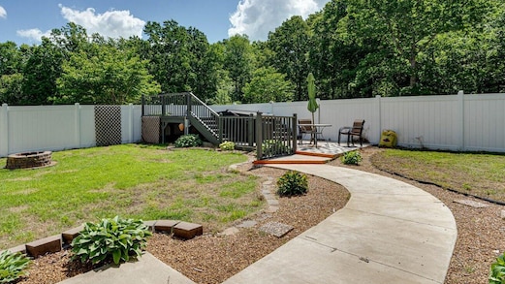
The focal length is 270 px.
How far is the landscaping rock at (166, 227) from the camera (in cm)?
303.9
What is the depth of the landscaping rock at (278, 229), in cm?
307.9
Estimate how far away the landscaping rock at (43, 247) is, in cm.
258.0
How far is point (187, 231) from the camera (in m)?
2.928
